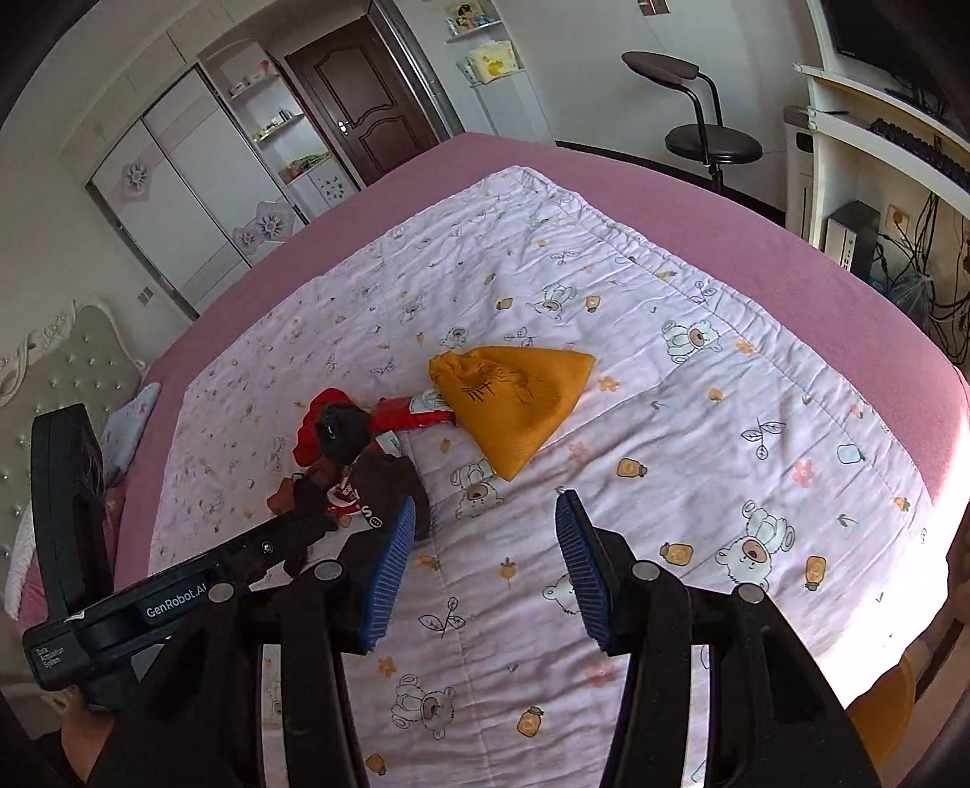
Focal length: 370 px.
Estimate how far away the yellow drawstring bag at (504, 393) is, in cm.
32.0
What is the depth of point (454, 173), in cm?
92.8
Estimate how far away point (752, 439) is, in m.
0.215
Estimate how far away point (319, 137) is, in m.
2.158
